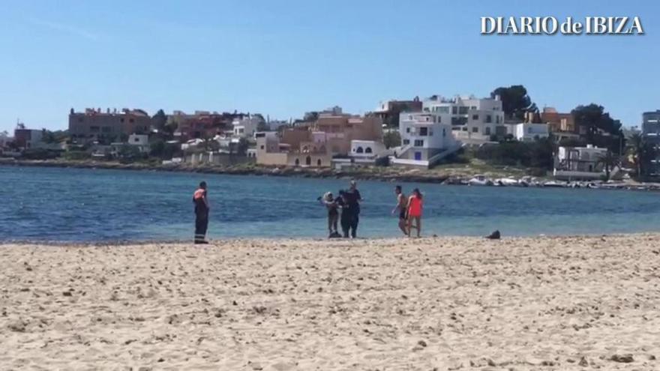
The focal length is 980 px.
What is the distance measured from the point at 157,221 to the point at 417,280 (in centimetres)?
2318

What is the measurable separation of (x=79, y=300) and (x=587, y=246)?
12.0m

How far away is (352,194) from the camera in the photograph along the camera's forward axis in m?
23.6

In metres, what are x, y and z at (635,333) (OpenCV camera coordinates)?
(3.00, 1.45, 9.60)

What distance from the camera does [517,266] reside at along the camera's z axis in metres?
15.5

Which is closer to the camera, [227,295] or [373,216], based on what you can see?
[227,295]

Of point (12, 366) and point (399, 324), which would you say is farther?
point (399, 324)

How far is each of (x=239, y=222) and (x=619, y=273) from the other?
22.8 m

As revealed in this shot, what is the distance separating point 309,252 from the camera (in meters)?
17.8

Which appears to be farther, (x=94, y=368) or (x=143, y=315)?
(x=143, y=315)

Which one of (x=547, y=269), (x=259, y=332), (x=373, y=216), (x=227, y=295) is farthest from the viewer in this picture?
(x=373, y=216)

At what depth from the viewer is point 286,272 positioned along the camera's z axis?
565 inches

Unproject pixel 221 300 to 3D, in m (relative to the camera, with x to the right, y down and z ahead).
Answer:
(-1.28, 1.35, 11.53)

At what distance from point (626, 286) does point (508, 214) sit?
118ft

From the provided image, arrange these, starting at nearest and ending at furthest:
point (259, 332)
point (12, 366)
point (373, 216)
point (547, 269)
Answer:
point (12, 366)
point (259, 332)
point (547, 269)
point (373, 216)

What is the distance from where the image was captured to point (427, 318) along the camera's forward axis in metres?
10.5

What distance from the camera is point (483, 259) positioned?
1648cm

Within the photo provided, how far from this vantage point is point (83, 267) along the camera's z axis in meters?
14.3

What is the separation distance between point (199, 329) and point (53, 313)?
173 centimetres

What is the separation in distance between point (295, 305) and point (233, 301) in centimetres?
77

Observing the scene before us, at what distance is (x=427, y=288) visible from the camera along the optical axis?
42.4 ft

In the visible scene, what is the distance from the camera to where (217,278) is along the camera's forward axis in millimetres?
13500

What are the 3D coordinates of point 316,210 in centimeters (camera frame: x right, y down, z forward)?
(-63, 119, 4691)
